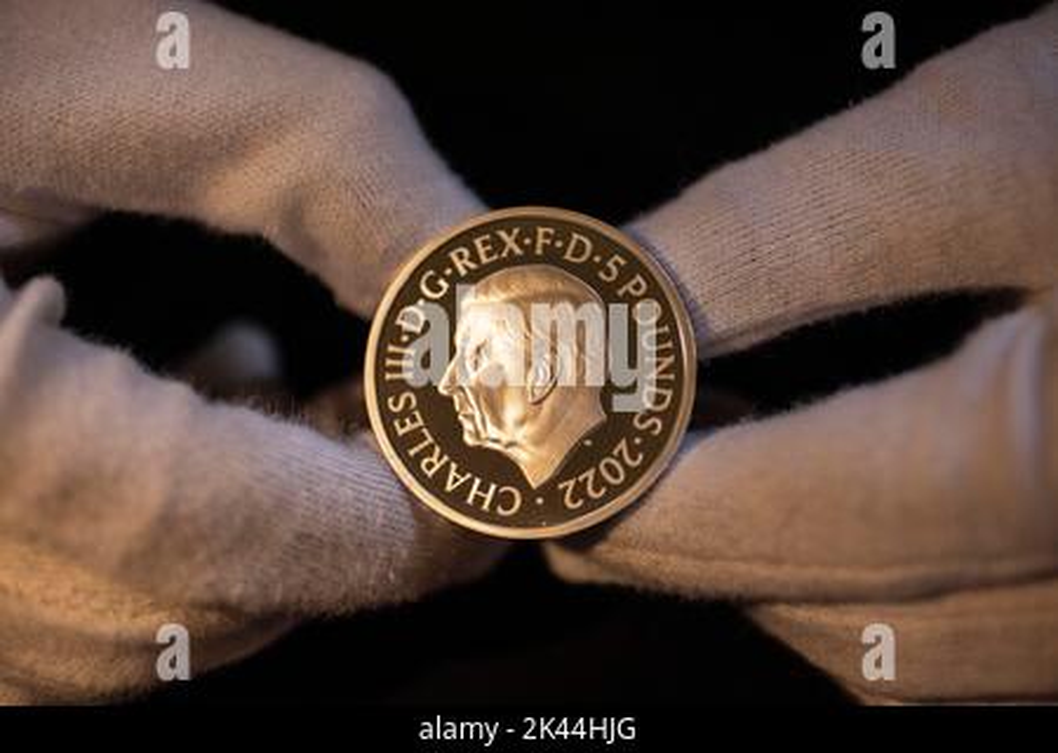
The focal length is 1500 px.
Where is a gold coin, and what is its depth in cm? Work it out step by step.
Position in the image: (530, 372)
Opposite edges: (417, 495), (645, 252)
Span in the image = √((645 − 417)² + (495 − 252)²) = 333 px
Physical span ≈ 3.9 cm
Depth = focal length × physical span / span in the image = 1500 × 3.9 / 333 = 17.6 cm
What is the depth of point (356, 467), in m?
0.171
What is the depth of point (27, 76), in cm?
17.4
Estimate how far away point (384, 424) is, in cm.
17.4
